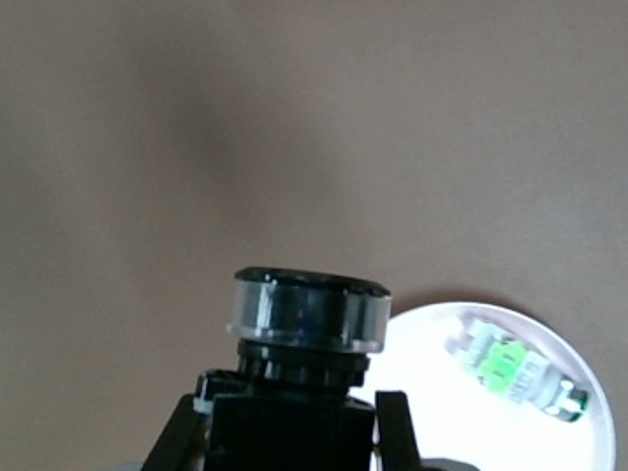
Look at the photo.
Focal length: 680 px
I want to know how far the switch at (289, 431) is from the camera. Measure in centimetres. 13.3
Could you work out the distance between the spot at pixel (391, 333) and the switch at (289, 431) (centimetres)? 31.5
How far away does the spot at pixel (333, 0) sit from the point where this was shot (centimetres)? 43.3
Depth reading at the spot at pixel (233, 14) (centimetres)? 44.3
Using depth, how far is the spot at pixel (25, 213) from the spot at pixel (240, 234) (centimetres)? 15.2
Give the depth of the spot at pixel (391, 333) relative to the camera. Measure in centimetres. 44.3
